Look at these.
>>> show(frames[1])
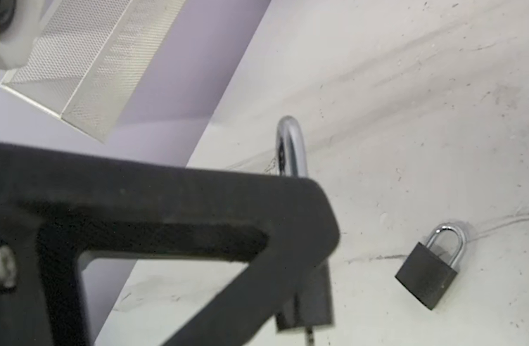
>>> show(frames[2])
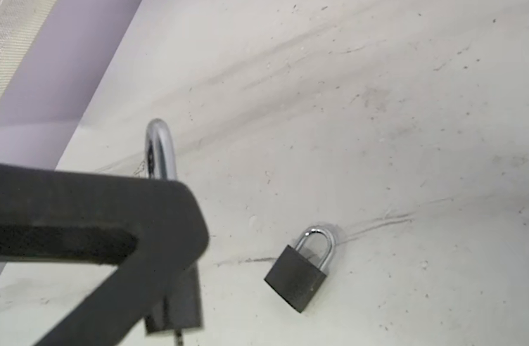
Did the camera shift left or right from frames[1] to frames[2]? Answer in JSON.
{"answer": "right"}
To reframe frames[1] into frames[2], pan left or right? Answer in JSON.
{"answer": "right"}
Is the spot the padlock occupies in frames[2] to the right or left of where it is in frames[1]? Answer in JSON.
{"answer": "left"}
